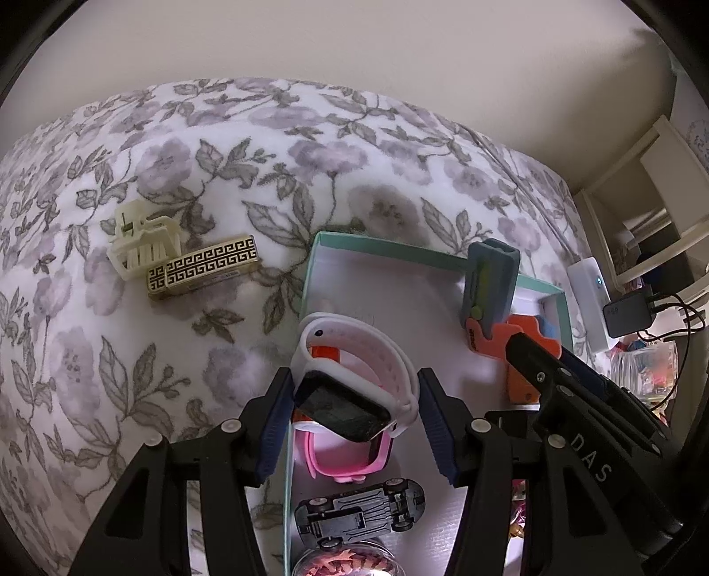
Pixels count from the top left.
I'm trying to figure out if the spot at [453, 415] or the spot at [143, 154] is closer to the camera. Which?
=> the spot at [453, 415]
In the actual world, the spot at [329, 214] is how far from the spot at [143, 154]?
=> 21 centimeters
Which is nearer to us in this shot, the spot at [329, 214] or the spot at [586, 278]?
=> the spot at [329, 214]
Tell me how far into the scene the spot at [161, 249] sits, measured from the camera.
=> 16 centimeters
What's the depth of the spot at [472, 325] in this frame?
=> 18 centimeters
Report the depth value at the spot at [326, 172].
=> 21 centimeters
